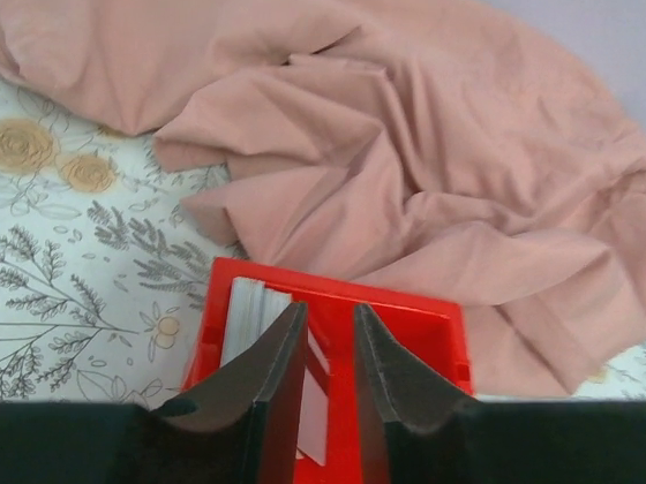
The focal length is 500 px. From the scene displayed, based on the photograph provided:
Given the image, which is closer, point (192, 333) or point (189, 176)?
point (192, 333)

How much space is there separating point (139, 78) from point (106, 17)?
0.120 feet

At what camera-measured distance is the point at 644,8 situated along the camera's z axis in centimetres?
36.0

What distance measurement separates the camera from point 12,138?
283 millimetres

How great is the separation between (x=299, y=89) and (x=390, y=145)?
0.061 metres

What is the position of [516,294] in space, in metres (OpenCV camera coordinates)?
(0.096, 0.026, 0.243)

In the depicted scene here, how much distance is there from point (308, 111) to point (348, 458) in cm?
19.2

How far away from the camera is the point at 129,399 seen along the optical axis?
23.8 centimetres

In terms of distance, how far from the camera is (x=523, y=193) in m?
0.278

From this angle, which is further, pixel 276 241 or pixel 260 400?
pixel 276 241

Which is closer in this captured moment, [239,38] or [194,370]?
[194,370]

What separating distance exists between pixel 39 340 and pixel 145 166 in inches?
4.60

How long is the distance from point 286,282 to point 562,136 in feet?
0.903

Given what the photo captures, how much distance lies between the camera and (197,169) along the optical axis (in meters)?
0.312

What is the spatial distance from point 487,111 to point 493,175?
0.303 ft

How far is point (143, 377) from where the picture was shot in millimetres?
245

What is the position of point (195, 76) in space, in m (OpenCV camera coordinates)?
(-0.074, -0.096, 0.292)

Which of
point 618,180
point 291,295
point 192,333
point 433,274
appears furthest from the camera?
point 618,180

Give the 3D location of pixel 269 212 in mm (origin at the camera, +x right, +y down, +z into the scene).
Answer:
(-28, -16, 266)

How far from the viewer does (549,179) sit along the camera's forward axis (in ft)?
1.159

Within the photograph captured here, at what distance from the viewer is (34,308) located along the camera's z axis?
0.244 m

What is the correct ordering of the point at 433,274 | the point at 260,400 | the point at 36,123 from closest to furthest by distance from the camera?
the point at 260,400
the point at 433,274
the point at 36,123

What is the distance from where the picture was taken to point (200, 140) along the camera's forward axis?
0.932 feet
